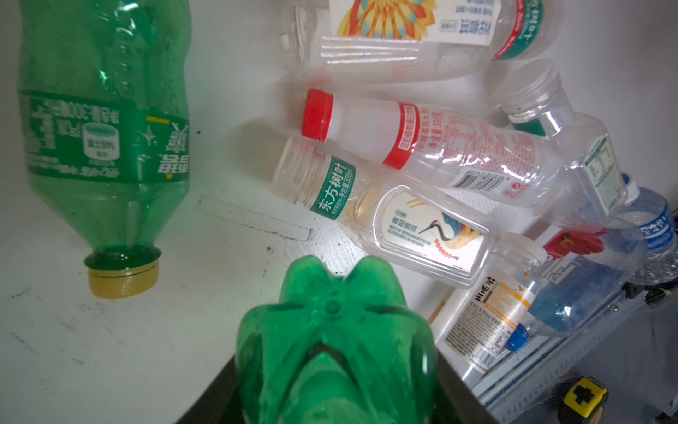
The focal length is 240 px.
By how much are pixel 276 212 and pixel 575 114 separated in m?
0.262

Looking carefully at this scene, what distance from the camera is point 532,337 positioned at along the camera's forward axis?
332 millimetres

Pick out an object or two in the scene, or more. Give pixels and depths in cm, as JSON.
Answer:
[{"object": "table", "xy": [233, 265], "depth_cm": 18.3}]

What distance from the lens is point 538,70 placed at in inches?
7.35

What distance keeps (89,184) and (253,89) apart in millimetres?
102

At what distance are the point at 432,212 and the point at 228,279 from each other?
0.159 m

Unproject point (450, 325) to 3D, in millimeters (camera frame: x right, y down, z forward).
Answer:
(110, 103, 231)

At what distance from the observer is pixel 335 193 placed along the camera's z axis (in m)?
0.152

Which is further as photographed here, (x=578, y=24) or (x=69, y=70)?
(x=578, y=24)

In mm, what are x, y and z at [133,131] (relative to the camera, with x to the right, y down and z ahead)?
(-90, -33, 104)

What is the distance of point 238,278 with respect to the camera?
0.187 m

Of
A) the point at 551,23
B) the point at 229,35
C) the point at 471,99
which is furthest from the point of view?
the point at 471,99

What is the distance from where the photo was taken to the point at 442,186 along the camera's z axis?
0.593 feet

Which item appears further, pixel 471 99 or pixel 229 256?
pixel 471 99

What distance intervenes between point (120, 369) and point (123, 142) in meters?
0.169

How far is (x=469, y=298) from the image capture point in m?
0.230

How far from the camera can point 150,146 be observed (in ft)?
0.361

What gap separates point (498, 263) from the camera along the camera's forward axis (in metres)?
0.228
